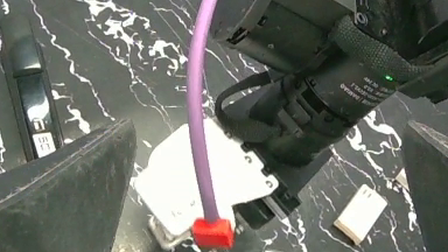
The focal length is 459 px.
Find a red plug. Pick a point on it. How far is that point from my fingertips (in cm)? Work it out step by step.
Where the fingertips would meet: pixel (268, 131), depth ≈ 14.9 cm
Red plug: pixel (214, 231), depth ≈ 22.1 cm
Ahead = object depth - fingertip depth = 22.1 - 14.9 = 7.2 cm
Right of the fingertips ≈ -2.7 cm
Down from the fingertips ≈ 5.7 cm
Total distance = sqrt(ahead^2 + right^2 + down^2) = sqrt(7.2^2 + (-2.7)^2 + 5.7^2) = 9.6 cm
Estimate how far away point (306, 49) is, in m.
0.24
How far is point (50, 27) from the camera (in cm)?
47.9
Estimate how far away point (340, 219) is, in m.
0.45
